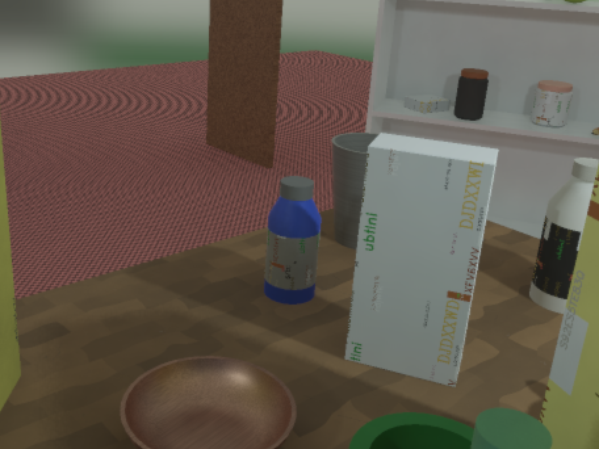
From the viewpoint of this shot, is the bowl located at (x=208, y=415) under 80 cm away? Write 1 for yes and 0 for no.
1
closer to camera: pixel (x=432, y=305) or pixel (x=297, y=297)?
pixel (x=432, y=305)
Estimate the distance between the camera and the box located at (x=418, y=255). (Unit: centimeters)
52.0
Which would the camera see as farther away: pixel (x=386, y=299) or pixel (x=579, y=277)?
pixel (x=386, y=299)
